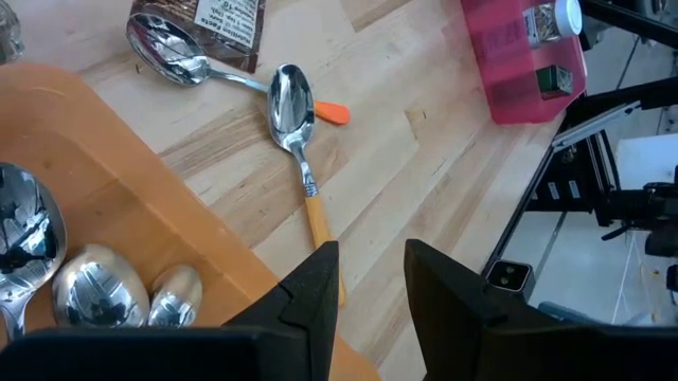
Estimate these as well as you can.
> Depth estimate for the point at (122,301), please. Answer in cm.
17.9 cm
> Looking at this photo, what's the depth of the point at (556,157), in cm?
71.3 cm
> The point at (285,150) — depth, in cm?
26.1 cm
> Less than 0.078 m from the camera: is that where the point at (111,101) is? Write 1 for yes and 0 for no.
0
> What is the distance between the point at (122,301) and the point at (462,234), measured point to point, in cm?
34.5 cm
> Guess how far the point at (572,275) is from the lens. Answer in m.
2.940 m
